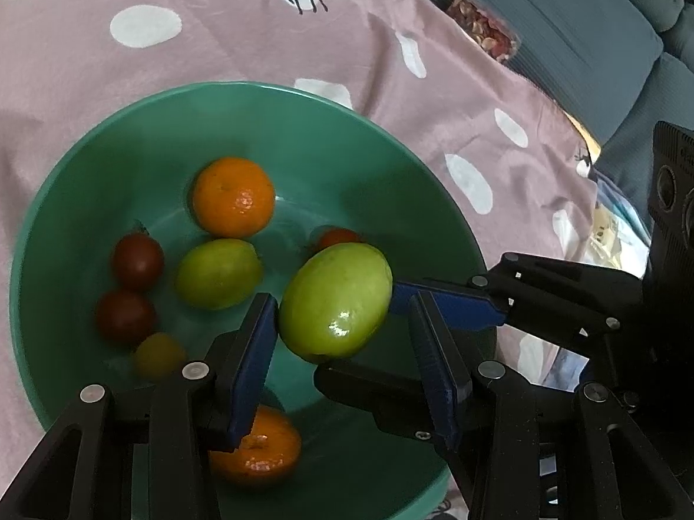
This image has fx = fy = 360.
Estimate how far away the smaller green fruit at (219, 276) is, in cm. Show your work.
Actual size ≈ 3.5 cm
Edge pixels: (202, 243), (234, 306)
Size in the image = √((234 − 202)² + (306 − 243)²) = 71 px
Distance = focal length × actual size ÷ size in the image = 360 × 3.5 ÷ 71 = 17.7 cm
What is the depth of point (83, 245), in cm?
13.7
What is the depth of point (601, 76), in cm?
49.7
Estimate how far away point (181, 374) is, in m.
0.074
